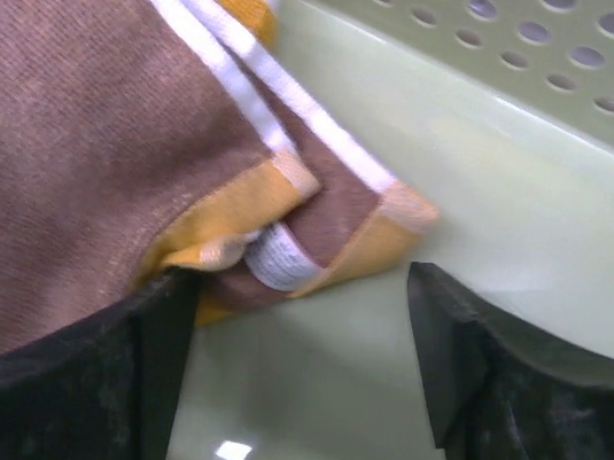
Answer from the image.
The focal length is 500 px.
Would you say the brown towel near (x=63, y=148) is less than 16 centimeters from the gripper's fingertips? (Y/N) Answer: Y
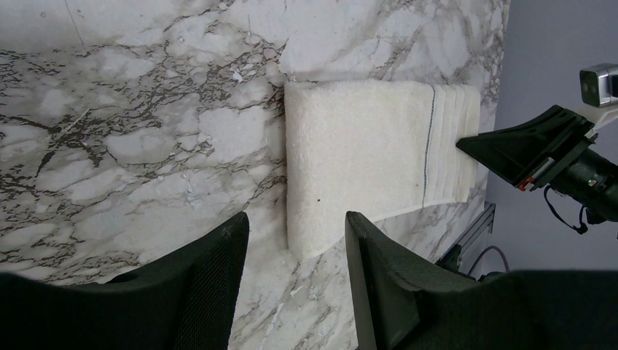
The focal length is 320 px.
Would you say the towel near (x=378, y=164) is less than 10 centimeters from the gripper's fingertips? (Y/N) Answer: N
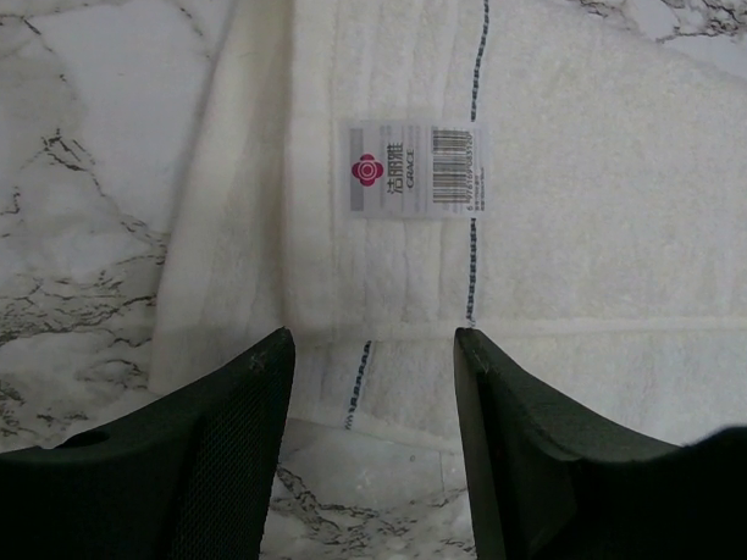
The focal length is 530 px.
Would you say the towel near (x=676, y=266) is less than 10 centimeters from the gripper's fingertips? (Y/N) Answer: N
